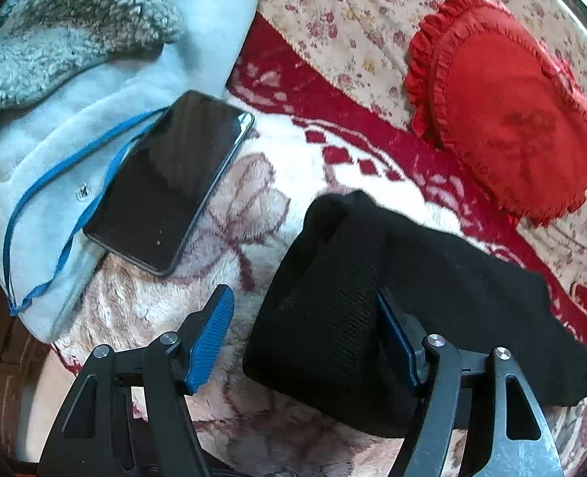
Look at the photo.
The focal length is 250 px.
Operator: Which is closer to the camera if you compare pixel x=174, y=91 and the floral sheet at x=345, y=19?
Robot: It looks like pixel x=174, y=91 is nearer.
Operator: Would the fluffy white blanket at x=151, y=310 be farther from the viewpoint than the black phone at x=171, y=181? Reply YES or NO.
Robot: NO
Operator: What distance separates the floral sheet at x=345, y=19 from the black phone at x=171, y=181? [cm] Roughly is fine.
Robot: ~41 cm
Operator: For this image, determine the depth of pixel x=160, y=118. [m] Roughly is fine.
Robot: About 0.17 m.
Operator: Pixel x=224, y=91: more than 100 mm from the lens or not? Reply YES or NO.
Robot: YES
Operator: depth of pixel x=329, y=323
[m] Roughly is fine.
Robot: Maybe 0.10 m.
